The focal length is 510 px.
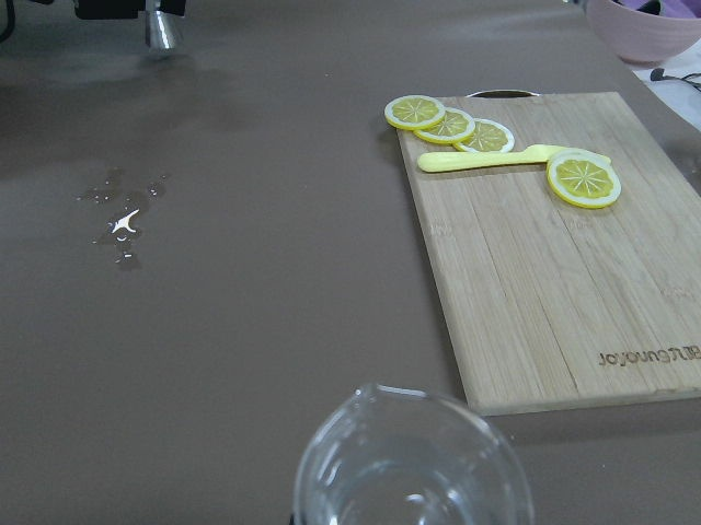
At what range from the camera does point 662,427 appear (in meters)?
0.309

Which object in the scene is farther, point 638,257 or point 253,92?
point 253,92

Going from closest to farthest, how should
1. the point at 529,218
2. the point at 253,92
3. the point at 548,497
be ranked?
the point at 548,497, the point at 529,218, the point at 253,92

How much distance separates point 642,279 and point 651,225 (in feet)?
0.199

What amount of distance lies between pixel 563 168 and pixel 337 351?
24.8 centimetres

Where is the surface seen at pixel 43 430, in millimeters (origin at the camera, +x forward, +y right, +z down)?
(296, -181, 100)

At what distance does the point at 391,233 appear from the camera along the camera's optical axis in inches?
16.14

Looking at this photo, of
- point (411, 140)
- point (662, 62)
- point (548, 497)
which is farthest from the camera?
point (662, 62)

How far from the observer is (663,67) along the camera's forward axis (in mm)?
800

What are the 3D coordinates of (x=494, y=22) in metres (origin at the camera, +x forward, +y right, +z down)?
(0.665, 0.188, -0.314)

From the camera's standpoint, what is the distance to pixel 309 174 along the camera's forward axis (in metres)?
0.455

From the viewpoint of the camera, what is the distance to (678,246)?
0.386 meters

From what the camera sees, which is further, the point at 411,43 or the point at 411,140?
the point at 411,43

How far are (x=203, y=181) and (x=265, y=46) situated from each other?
9.76 inches

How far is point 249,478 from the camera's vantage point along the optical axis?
0.283 m

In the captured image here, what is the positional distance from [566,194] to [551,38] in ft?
1.095

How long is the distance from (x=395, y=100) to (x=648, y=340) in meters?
0.309

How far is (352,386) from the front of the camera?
1.053 feet

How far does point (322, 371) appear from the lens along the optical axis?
0.328 metres

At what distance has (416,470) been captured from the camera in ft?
0.865

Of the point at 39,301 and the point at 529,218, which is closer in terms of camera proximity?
the point at 39,301

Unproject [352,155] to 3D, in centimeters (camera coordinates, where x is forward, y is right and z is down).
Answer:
(47.4, 0.0, -9.9)

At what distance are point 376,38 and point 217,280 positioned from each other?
0.406 metres
